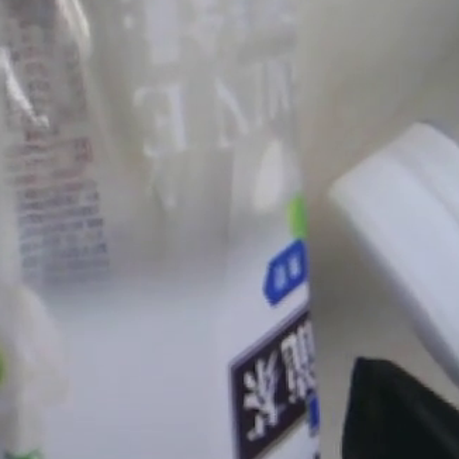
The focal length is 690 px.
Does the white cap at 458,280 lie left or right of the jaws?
Right, that's it.

